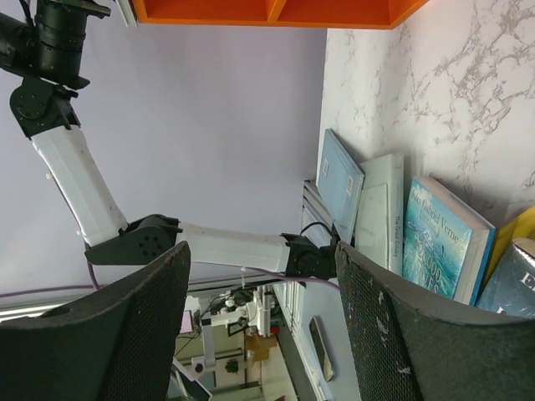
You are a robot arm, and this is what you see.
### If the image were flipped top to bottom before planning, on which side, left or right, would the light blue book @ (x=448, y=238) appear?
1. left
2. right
2. right

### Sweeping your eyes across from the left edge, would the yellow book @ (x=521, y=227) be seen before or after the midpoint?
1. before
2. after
2. after

